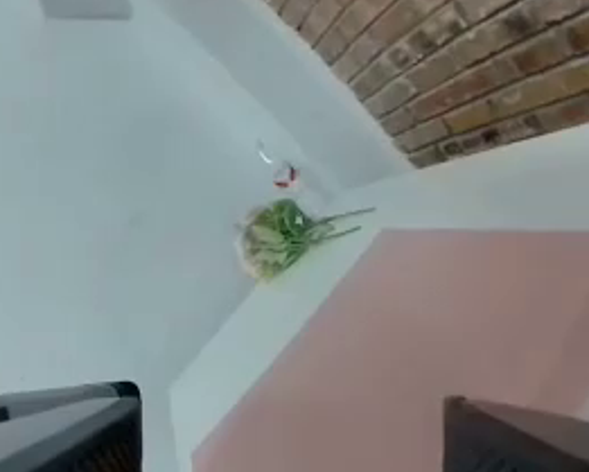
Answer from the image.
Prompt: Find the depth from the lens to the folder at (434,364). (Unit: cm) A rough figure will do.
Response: The folder at (434,364) sits about 19cm away.

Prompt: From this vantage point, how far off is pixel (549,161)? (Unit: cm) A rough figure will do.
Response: Maybe 32cm.

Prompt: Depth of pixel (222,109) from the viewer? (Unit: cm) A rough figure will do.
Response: Roughly 84cm from the viewpoint.

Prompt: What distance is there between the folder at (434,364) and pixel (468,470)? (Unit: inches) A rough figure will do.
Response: The distance is about 5in.

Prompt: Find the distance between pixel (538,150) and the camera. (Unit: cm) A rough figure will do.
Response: Roughly 35cm.

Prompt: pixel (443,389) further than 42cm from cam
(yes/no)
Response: No.

